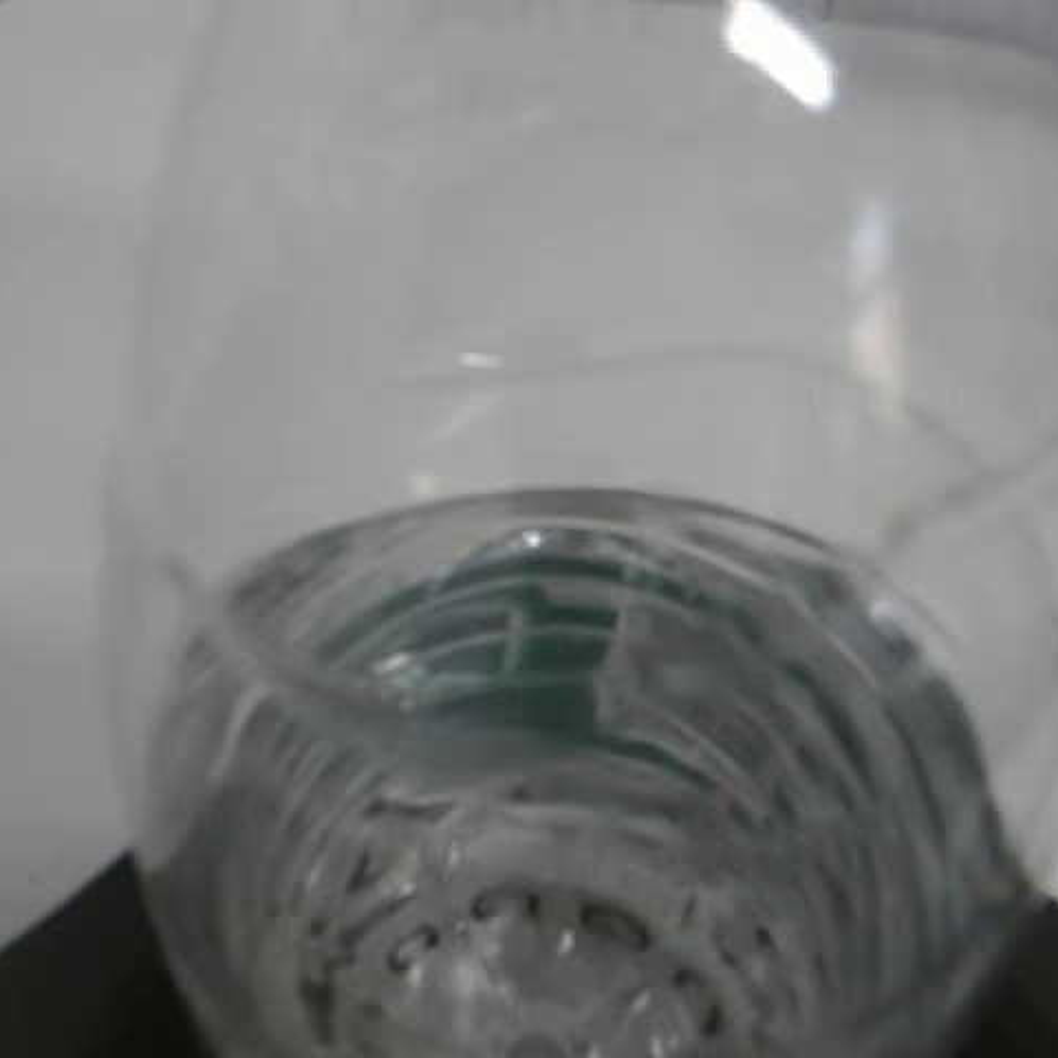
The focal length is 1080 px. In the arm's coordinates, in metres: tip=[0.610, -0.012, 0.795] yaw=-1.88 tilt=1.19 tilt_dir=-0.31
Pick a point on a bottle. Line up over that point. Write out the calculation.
Bottle: at (611, 662)
Spot straight below the gripper: (534, 1002)
Offset right in the image ≈ 0.013 m
Offset up in the image ≈ 0.048 m
Image right, in the arm's axes = (cos(yaw), sin(yaw)) = (cos(-1.88), sin(-1.88)) = (-0.304, -0.953)
Image up, in the arm's axes = (-sin(yaw), cos(yaw)) = (0.953, -0.304)
Move = offset right * image right + offset up * image up = 0.013 * (-0.304, -0.953) + 0.048 * (0.953, -0.304) = (0.042, -0.027) m
Target = tip + move = (0.610, -0.012) + (0.042, -0.027) = (0.652, -0.039) m
Distance to move = sqrt(0.042^2 + (-0.027)^2) = 0.050 m
Lined up already (within 0.02 m)? 0.050 >= 0.02, so no
